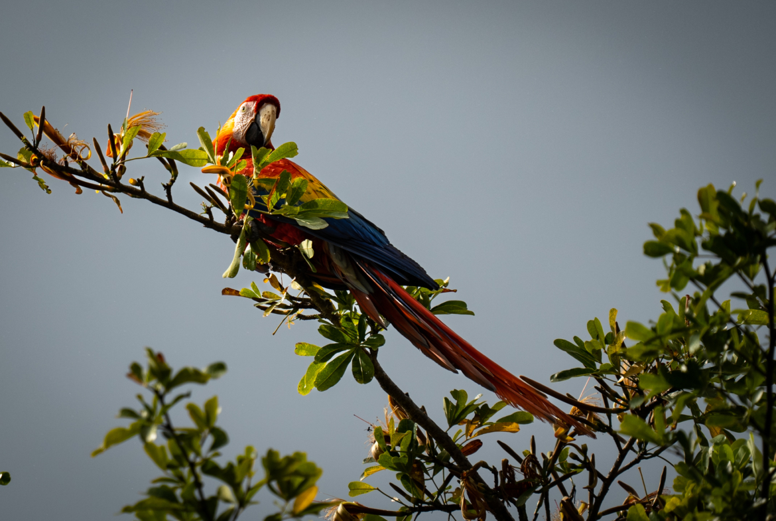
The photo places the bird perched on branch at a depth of 102 cm.
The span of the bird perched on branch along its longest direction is 79 cm.
